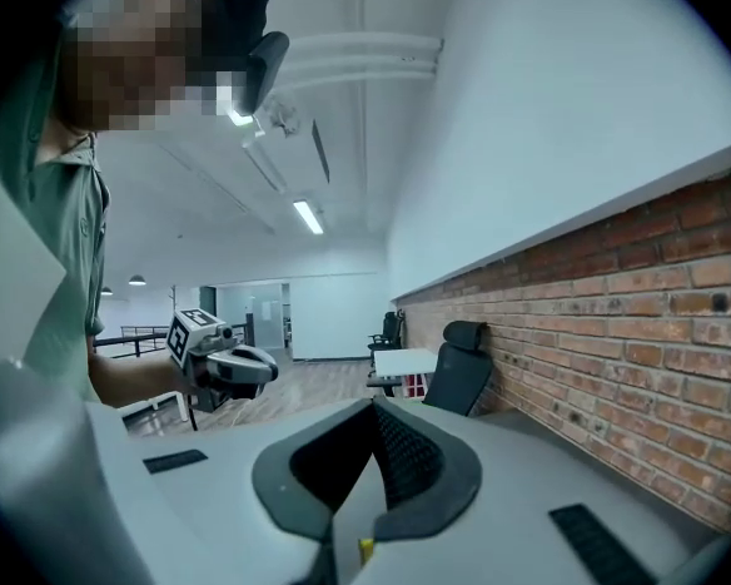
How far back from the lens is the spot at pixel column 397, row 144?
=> Roughly 1871mm from the viewpoint.
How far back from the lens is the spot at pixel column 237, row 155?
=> Roughly 2028mm from the viewpoint.
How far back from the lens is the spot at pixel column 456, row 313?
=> Roughly 1270mm from the viewpoint.
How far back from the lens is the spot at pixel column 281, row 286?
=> Roughly 4593mm from the viewpoint.
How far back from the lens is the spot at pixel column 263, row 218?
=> Roughly 3850mm from the viewpoint.
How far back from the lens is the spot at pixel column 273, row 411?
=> Roughly 1946mm from the viewpoint.
